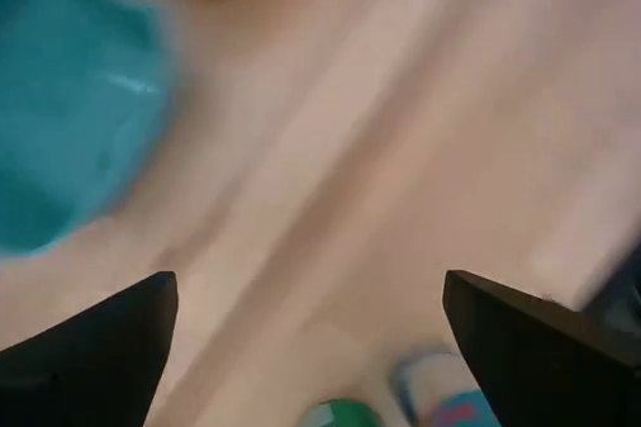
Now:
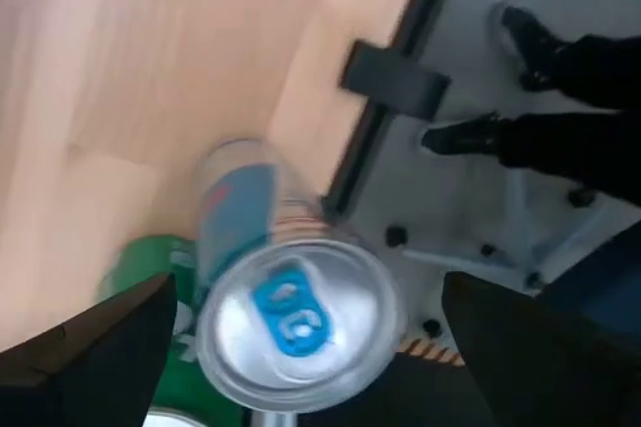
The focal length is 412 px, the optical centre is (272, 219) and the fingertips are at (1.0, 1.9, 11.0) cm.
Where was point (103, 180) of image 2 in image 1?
[330, 345]
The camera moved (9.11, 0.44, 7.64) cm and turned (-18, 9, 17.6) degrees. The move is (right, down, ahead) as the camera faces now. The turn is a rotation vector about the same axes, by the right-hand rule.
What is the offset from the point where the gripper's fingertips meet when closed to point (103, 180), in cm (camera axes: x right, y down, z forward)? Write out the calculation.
Match in image 1: (330, 345)
Lens distortion: small
With the camera's turn undone = (330, 345) rotated by (18, -9, -17.6) degrees = (279, 200)
Parallax in x = 279 − 103 = 176 px
Pixels from centre = 279 − 272 = 7 px
Depth = (focal length × move right − pixels from centre × move ahead) ÷ parallax = (412 × 9.11 − 7 × 7.64) ÷ 176 = (3753.32 − 53.48) ÷ 176 = 3699.84 ÷ 176 = 21.0 cm
Right of the camera = (x − centre x) × depth ÷ focal length = (103 − 272) × 21.0 ÷ 412 = -8.6 cm
Down from the camera = (y − centre y) × depth ÷ focal length = (180 − 219) × 21.0 ÷ 412 = -2.0 cm
Offset = (right, down, depth) − fingertips = (-8.6, -2.0, 21.0) − (1.0, 1.9, 11.0) = (-9.6, -3.9, 10.0) cm
Is that point where the fingertips would close? no
